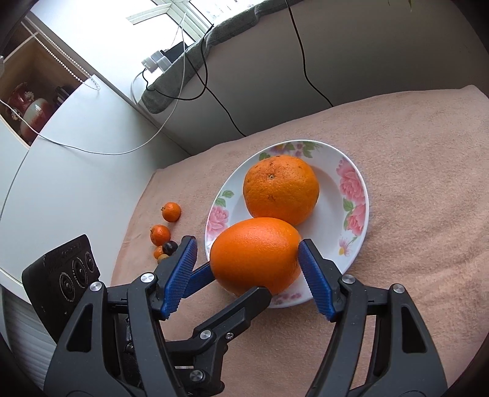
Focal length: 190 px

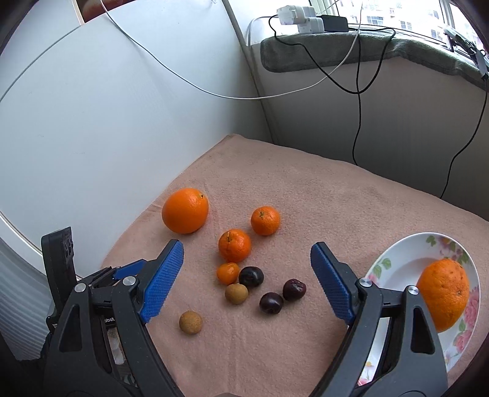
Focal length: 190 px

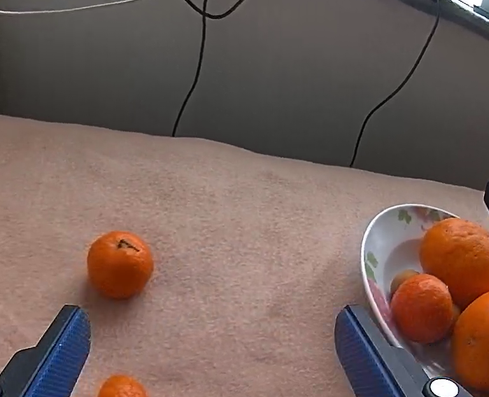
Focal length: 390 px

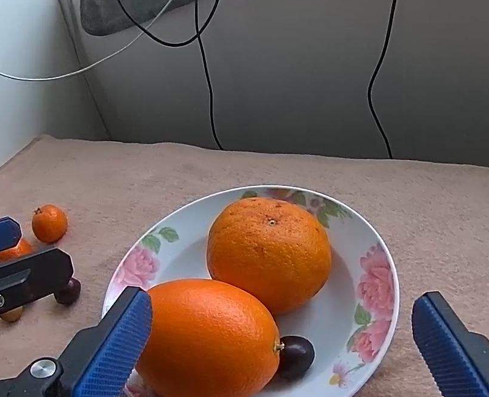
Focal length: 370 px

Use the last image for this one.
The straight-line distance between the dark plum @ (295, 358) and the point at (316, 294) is five centimetres.
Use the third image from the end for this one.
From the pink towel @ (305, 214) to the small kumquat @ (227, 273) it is twelve centimetres.
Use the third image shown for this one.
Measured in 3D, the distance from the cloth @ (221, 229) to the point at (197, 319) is seven centimetres.
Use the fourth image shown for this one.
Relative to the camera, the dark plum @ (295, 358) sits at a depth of eighteen centimetres.
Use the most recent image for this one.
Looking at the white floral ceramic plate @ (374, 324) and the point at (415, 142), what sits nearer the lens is the white floral ceramic plate @ (374, 324).
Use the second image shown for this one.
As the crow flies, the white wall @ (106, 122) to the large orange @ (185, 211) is twenty centimetres.
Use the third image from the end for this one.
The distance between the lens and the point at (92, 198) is twenty-five centimetres.
